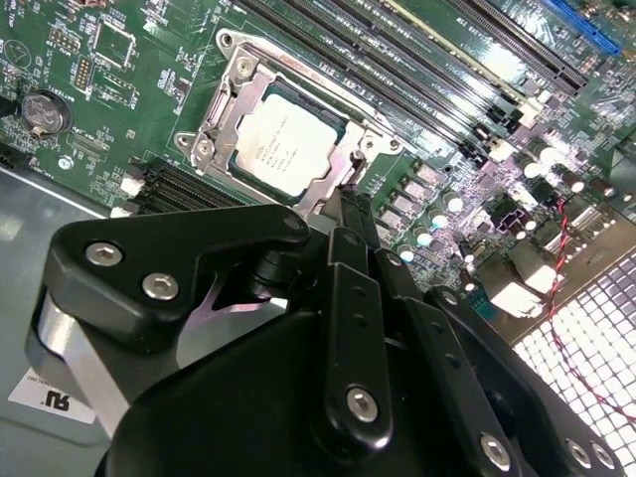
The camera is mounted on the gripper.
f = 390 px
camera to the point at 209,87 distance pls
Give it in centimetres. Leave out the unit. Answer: 19.0
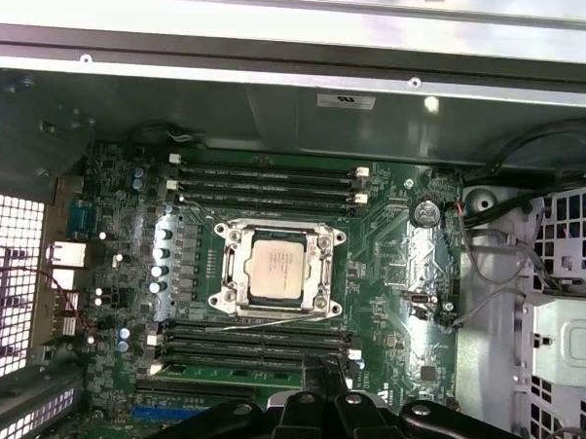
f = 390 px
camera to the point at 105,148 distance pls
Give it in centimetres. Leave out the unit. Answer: 31.1
